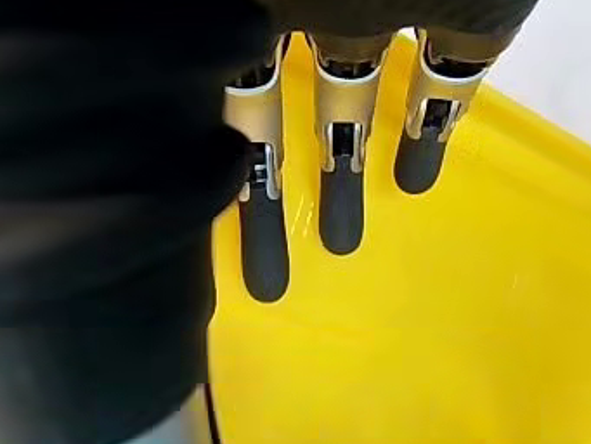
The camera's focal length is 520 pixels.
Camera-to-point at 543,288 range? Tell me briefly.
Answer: I'd say 23 centimetres.
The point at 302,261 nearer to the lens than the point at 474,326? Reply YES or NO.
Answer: YES
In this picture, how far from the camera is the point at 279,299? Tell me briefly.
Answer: Its depth is about 18 centimetres.
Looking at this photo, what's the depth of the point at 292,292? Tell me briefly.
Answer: Roughly 18 centimetres.
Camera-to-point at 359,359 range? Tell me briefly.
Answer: It's roughly 19 centimetres from the lens.
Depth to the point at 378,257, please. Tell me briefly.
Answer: It's 19 centimetres away.
